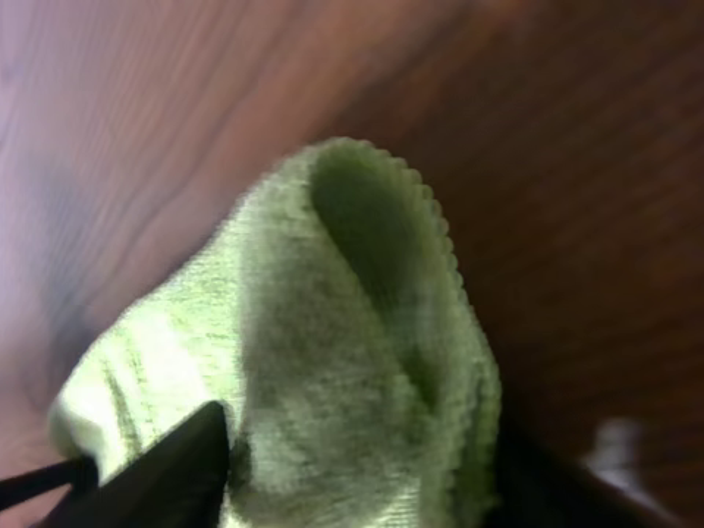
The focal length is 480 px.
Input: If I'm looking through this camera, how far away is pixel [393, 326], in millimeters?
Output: roughly 87 mm
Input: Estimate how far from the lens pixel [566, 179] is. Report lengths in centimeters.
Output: roughly 7.5 cm
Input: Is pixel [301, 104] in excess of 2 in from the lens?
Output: yes
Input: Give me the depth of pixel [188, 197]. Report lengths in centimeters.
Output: roughly 15.9 cm
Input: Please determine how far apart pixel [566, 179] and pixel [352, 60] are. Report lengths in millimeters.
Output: roughly 52 mm
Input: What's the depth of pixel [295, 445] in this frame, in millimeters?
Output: roughly 86 mm
